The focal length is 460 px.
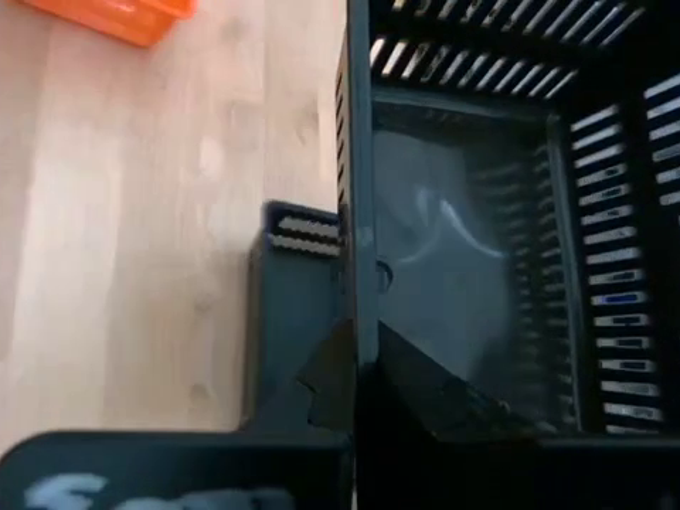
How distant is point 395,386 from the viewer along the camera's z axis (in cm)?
7.3

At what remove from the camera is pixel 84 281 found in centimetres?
24.1

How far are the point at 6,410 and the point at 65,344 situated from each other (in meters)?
0.04

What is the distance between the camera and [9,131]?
0.774 feet

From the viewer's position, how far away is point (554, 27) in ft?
0.56

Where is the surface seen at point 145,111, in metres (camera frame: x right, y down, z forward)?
(-0.123, -0.090, 0.282)

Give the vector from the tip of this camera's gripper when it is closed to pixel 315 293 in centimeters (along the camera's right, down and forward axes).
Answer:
(-1.9, 0.6, 18.7)

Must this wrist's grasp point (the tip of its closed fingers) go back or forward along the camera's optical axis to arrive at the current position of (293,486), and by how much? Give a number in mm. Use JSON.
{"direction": "back", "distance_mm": 74}

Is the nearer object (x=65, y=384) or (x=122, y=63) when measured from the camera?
(x=65, y=384)

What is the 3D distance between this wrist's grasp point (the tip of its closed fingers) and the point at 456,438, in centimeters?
5.5

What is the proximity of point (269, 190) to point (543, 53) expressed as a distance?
192mm

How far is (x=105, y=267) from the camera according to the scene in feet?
0.81

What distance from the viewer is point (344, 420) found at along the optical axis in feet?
0.20

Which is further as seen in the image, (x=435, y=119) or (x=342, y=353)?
(x=435, y=119)

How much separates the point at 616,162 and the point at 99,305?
25.2 cm

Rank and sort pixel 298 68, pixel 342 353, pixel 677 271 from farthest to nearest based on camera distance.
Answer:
1. pixel 298 68
2. pixel 677 271
3. pixel 342 353

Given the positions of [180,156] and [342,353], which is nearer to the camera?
[342,353]

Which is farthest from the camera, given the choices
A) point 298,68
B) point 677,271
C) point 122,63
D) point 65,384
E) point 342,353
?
point 298,68

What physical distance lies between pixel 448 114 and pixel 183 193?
170 mm

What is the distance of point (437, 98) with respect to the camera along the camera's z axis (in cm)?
19.4

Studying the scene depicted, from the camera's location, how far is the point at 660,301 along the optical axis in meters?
0.17

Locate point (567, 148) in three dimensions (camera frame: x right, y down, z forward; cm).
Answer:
(9.6, -4.5, 20.2)

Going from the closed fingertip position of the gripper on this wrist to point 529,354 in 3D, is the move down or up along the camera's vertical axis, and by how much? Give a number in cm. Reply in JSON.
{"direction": "down", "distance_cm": 1.9}

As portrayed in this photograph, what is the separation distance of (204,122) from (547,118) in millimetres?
208

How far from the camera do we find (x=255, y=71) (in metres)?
0.34

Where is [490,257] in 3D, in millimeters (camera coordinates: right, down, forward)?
(59, 1, 187)

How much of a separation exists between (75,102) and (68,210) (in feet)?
0.22
